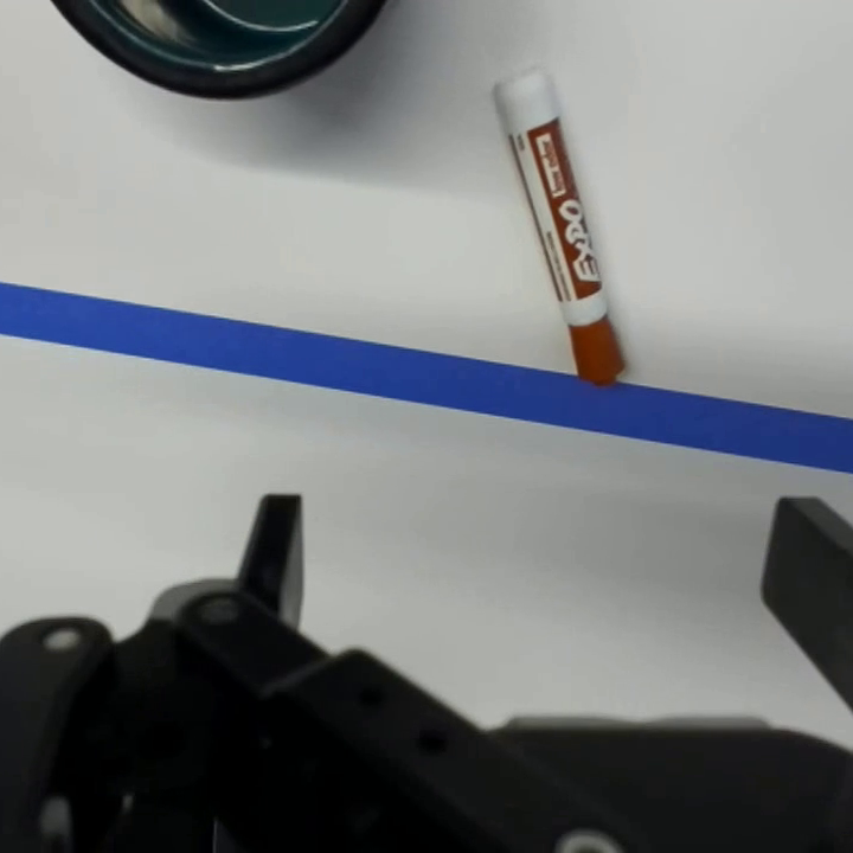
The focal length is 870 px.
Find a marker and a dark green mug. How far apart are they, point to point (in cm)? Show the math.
Marker: pixel (523, 96), depth ≈ 28.8 cm
Dark green mug: pixel (217, 49), depth ≈ 26.6 cm
Offset across the image ≈ 9.8 cm
Depth offset = 28.8 − 26.6 = 2.2 cm
Total distance = √(offset across the image² + depth offset²) = √(9.8² + 2.2²) = 10.0 cm
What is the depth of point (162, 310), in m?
0.355
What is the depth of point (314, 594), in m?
0.411
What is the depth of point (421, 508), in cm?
38.3
